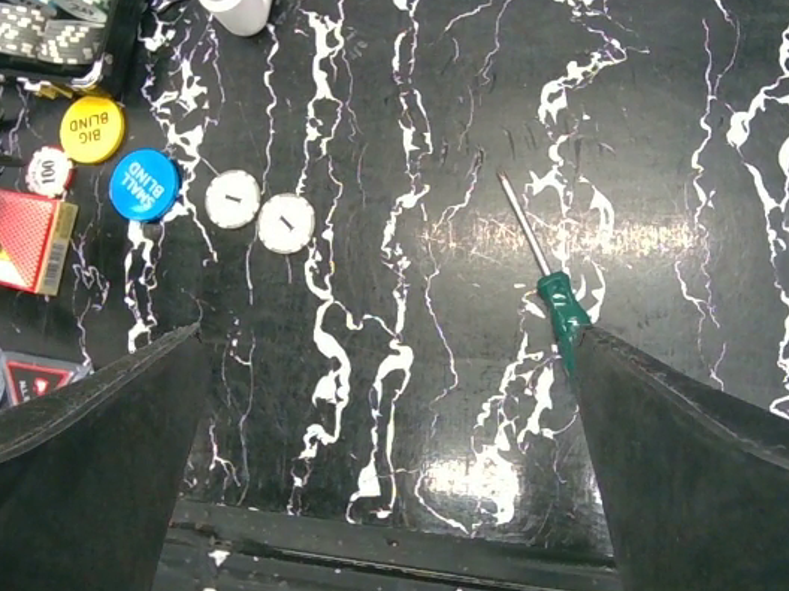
(1) How far is the blue disc at 145,175 from where the picture was taken? Report lengths in centimeters. Leave out the unit.
Solution: 44.4
(2) How far is the red triangle at 18,212 from where the picture was taken? Report lengths in centimeters. Leave out the unit.
Solution: 44.7
(3) How far is the green-handled screwdriver from where the picture was taken? Report lengths in centimeters. Leave out the unit.
Solution: 36.2
(4) Is the blue disc at 145,175 positioned to the left or right of the gripper in this frame?
Solution: left
(5) Quick one: lateral offset from the jaws to the green-handled screwdriver? Report lengths in centimeters.
Solution: 9.3 to the right
